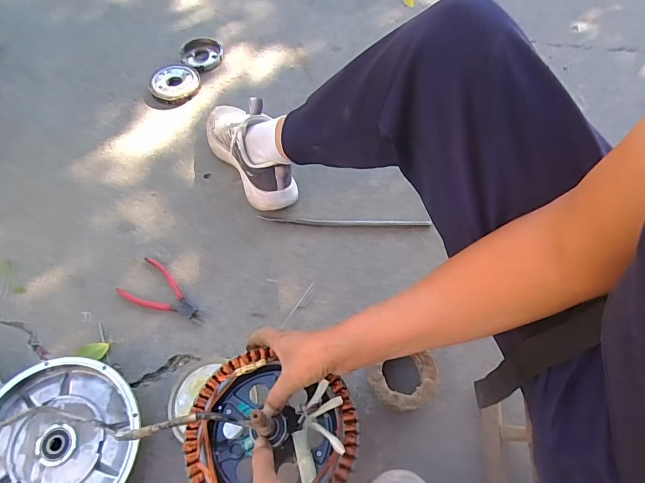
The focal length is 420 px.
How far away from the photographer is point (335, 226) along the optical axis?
739mm

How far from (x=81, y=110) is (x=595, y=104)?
1082 millimetres

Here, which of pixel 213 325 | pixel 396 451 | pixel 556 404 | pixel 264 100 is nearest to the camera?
pixel 556 404

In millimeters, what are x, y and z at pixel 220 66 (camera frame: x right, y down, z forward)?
(-222, -381, 908)

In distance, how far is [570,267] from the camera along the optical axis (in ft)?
1.085

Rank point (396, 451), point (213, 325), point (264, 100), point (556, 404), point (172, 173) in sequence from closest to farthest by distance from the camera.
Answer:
point (556, 404), point (396, 451), point (213, 325), point (172, 173), point (264, 100)

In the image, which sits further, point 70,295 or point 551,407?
point 70,295

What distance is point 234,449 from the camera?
18.99 inches

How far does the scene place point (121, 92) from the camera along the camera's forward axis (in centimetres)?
86.3

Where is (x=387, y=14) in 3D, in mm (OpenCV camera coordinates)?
(154, -537, 986)

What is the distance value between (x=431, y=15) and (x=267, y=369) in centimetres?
42.6

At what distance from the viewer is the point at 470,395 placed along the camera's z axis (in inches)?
24.44

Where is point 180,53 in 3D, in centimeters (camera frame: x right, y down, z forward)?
(-30.6, -40.7, 90.5)

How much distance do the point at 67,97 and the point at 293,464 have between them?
0.844 meters

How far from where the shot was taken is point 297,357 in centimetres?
43.8

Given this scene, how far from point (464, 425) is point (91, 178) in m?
0.756

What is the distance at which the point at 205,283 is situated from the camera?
689 millimetres

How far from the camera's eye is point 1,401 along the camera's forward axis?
1.848 ft

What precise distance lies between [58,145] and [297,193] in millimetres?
486

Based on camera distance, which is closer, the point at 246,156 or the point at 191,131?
the point at 246,156

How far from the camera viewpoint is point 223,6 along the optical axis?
1.000 meters

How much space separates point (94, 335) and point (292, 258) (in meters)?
0.333
